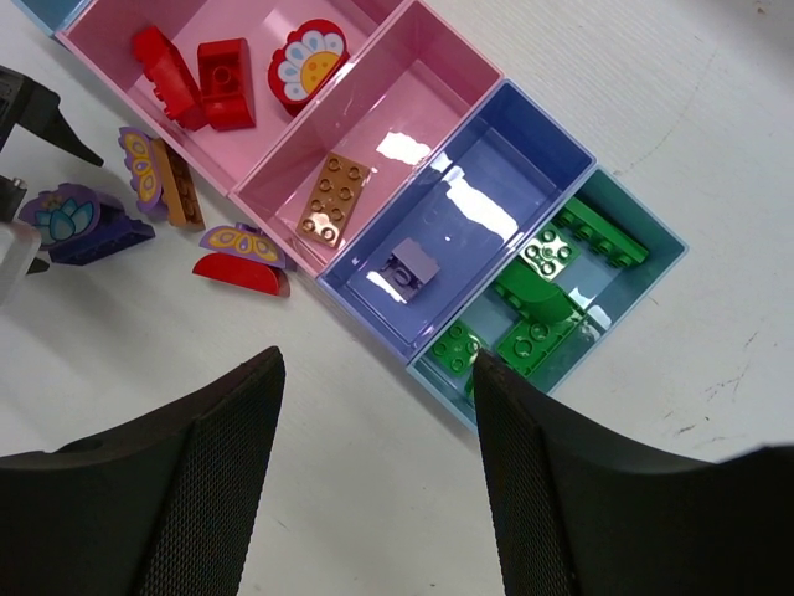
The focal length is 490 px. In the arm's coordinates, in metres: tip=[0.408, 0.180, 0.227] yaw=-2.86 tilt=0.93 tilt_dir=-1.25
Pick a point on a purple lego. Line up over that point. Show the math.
Purple lego: at (410, 267)
Going straight down, the gripper lands at: (397, 342)
Offset right in the picture ≈ 0.007 m
Offset up in the picture ≈ 0.049 m
Picture right, in the arm's axes = (cos(yaw), sin(yaw)) = (cos(-2.86), sin(-2.86)) = (-0.961, -0.278)
Picture up, in the arm's axes = (-sin(yaw), cos(yaw)) = (0.278, -0.961)
Move = offset right × picture right + offset up × picture up = 0.007 × (-0.961, -0.278) + 0.049 × (0.278, -0.961) = (0.007, -0.049) m
Goal = tip + move = (0.408, 0.180) + (0.007, -0.049) = (0.415, 0.131) m
Distance to move = √(0.007² + (-0.049)²) = 0.049 m
Lined up before the move (within 0.02 m)? 0.049 ≥ 0.02, so no
